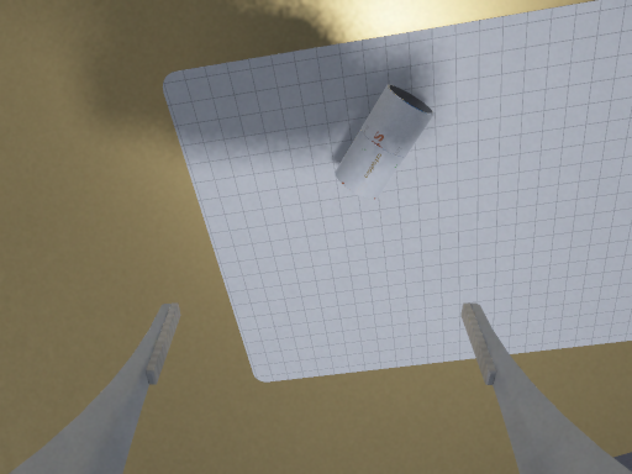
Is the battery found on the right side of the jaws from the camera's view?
yep

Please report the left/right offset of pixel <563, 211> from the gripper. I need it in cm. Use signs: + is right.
+13.6

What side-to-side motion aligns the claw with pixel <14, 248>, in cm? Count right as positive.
-17.9

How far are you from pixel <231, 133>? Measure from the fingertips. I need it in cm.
13.1

